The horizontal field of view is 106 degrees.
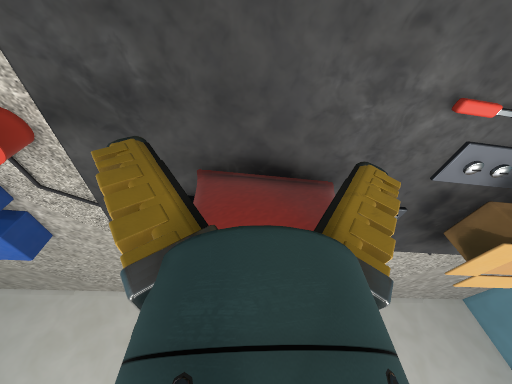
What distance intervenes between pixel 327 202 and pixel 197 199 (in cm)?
22.7

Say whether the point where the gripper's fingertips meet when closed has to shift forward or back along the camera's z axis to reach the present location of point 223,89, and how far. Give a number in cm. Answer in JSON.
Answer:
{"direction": "forward", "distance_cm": 16.3}

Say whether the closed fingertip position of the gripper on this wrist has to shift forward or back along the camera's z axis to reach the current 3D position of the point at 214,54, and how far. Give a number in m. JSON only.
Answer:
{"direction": "forward", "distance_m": 0.134}

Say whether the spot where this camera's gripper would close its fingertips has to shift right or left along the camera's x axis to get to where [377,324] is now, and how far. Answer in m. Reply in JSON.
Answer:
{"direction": "right", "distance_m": 0.026}

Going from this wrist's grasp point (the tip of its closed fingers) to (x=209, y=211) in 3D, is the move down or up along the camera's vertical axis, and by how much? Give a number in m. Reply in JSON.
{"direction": "down", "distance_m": 0.043}

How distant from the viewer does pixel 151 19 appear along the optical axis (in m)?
0.23

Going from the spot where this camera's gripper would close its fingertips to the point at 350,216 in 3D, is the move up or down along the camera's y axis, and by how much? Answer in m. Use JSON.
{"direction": "down", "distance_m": 0.022}

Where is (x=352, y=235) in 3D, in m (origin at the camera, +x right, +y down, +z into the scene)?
(0.035, 0.016, 0.071)

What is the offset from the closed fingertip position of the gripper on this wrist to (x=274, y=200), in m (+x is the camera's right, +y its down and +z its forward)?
(0.032, 0.027, 0.208)

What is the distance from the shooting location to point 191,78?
270 millimetres

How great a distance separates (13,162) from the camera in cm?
133.1

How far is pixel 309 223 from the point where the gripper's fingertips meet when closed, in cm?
21.4

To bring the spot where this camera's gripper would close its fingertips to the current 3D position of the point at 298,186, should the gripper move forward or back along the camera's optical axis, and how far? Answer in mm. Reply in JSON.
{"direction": "forward", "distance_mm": 254}

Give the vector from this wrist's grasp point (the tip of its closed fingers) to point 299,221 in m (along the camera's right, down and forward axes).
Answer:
(0.068, 0.058, 0.185)

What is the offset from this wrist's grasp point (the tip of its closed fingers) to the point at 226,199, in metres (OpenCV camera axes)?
(-0.047, 0.025, 0.197)

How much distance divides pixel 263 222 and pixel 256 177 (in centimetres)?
11.8

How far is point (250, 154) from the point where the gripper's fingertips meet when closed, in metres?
0.25

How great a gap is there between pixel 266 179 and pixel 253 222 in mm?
115

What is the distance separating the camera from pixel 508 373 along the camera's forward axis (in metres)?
3.12

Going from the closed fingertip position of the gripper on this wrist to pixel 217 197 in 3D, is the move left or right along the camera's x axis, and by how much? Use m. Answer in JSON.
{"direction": "left", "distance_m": 0.062}
